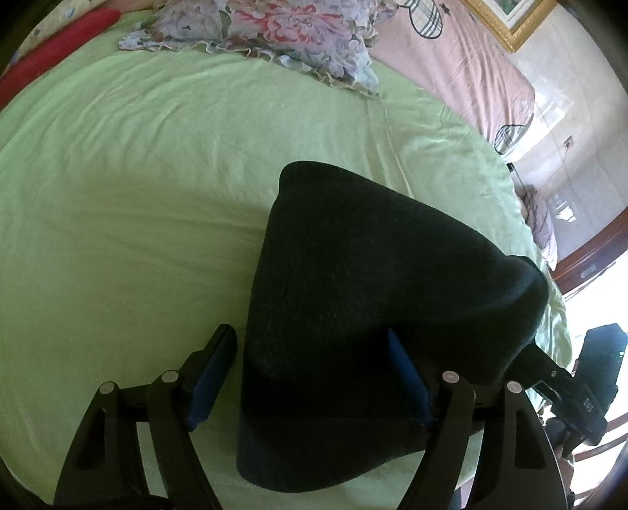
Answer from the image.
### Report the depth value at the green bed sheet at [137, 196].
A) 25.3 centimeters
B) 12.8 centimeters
B

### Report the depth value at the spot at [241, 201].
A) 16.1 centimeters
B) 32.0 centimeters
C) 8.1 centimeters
A

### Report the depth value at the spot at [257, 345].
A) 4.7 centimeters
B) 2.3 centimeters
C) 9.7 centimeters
C

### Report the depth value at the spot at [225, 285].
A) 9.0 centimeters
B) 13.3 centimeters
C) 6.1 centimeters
B

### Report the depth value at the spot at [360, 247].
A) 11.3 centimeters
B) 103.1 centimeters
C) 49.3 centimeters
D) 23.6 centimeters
A

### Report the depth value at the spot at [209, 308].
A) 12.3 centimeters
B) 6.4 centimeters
A

